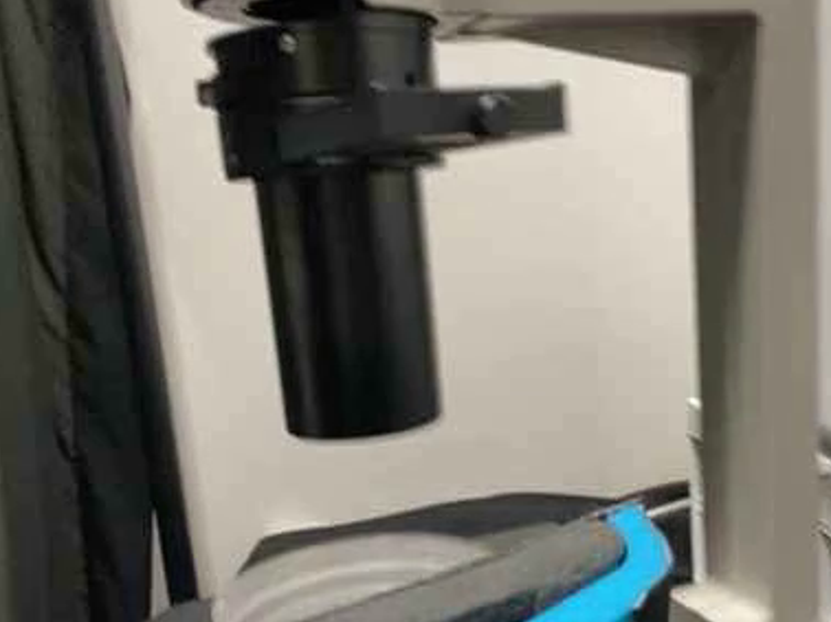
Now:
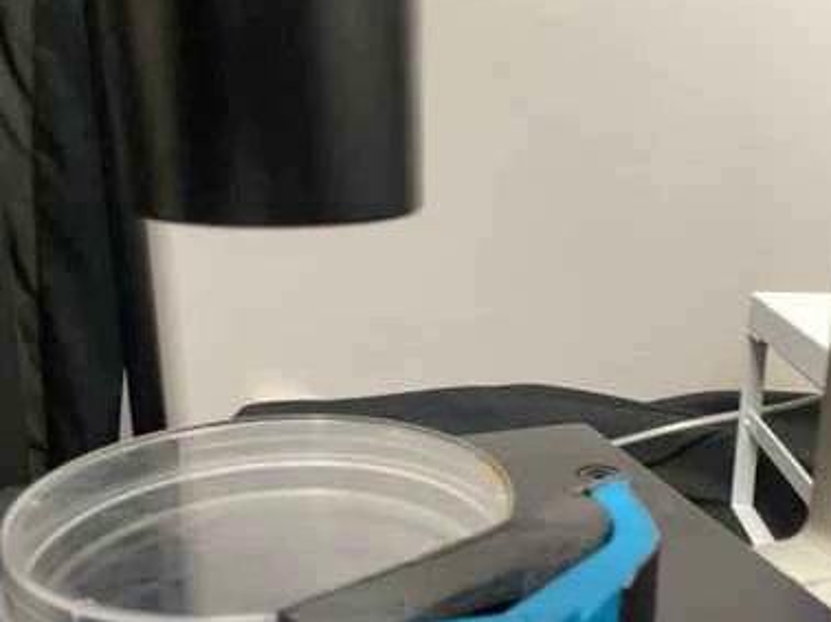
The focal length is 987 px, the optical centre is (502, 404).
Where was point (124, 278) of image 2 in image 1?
[150, 438]
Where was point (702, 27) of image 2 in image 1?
[630, 179]
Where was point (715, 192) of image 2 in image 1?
[659, 313]
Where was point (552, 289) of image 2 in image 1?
[527, 409]
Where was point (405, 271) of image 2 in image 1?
hidden
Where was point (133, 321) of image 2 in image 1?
[160, 476]
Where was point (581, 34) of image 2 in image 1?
[529, 194]
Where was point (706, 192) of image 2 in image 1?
[652, 313]
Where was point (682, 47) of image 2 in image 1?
[616, 196]
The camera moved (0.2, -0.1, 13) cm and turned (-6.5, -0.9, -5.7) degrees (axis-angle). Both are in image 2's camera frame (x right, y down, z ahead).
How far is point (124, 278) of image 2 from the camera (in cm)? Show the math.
In image 1: (150, 438)
Lens distortion: small
With the camera's turn undone = (150, 438) rotated by (6.5, 0.9, 5.7) degrees = (170, 292)
Shift in x = 170 − 124 = 46 px
Pixels from centre = 170 − 502 = -332 px
Depth = (focal length × move right − pixels from centre × move ahead) ÷ shift = (987 × 0.2 − (-332) × 13) ÷ 46 = (197.4 − (-4316)) ÷ 46 = 4513.4 ÷ 46 = 98.1 cm
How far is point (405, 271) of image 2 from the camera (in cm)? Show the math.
In image 1: hidden, so can't triangulate
Depth by eye ≈ 103.2 cm
